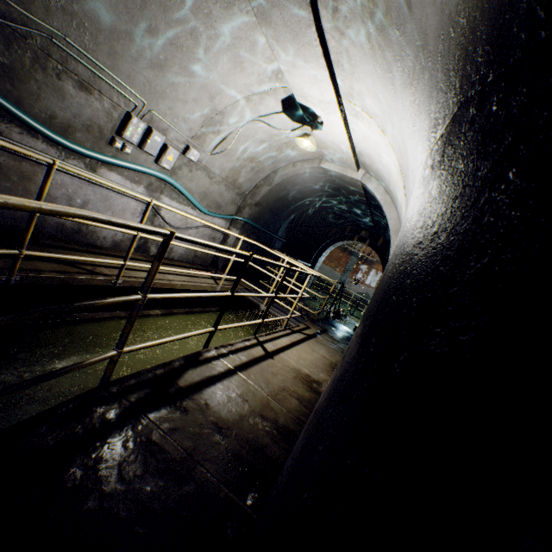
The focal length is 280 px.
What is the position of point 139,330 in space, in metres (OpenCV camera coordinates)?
(-2.34, 0.94, 4.72)

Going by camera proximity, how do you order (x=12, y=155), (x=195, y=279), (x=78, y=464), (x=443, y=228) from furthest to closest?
1. (x=195, y=279)
2. (x=12, y=155)
3. (x=78, y=464)
4. (x=443, y=228)

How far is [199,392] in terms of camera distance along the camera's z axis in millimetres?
2461

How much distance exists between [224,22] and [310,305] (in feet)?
41.7

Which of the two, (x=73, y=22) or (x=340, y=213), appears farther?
(x=340, y=213)

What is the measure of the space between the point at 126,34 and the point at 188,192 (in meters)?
2.73

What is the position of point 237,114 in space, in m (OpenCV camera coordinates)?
(-0.73, -3.06, 5.21)

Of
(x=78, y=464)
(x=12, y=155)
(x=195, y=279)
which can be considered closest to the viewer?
(x=78, y=464)

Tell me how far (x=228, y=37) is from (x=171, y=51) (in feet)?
2.70

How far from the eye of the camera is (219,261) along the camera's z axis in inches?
311

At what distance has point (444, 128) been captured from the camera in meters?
1.14

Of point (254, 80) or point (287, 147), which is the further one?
point (287, 147)

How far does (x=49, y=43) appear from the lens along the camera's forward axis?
3.16 meters

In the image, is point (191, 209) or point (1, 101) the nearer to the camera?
point (1, 101)

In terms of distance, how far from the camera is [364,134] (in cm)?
471

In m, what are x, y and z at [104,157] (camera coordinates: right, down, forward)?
(-2.62, -1.81, 4.22)

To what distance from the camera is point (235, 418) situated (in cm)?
236

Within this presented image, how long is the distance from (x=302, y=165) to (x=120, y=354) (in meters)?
6.33

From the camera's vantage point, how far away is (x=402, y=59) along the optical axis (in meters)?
2.20

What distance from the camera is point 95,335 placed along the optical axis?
4.01 m

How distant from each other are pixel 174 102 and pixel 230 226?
3559mm

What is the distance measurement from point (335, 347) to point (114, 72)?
6015 mm

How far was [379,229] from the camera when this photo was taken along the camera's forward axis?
460 inches
